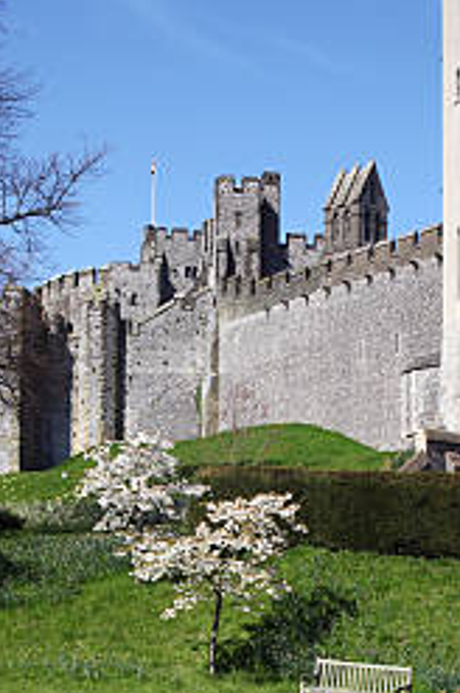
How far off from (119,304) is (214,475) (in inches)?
1084

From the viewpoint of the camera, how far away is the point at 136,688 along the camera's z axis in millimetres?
16675

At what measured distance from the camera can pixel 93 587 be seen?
2218cm

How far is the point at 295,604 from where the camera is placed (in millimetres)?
19395

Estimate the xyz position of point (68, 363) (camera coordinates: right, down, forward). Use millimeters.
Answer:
(-6962, 803, 51447)

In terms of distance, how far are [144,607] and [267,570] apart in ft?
11.0

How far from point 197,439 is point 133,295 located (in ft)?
31.1

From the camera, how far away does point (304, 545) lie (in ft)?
72.8

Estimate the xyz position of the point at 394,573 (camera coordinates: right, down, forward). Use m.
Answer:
(2.89, 3.98, 20.29)

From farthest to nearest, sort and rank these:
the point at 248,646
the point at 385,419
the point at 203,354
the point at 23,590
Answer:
the point at 203,354 → the point at 385,419 → the point at 23,590 → the point at 248,646

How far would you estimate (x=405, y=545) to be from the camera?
2092 cm

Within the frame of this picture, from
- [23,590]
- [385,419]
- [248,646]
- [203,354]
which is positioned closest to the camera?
[248,646]

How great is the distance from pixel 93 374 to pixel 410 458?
22238 mm

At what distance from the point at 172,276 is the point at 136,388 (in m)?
8.60

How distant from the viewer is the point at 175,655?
18.6m

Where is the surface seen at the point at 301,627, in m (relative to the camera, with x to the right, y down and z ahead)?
(1.17, 4.57, 18.75)

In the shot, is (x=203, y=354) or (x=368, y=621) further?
(x=203, y=354)

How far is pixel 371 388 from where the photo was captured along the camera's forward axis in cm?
3999

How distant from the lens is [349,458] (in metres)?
36.1

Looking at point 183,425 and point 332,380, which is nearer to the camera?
point 332,380

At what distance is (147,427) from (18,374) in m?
21.4

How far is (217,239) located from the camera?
52.6m
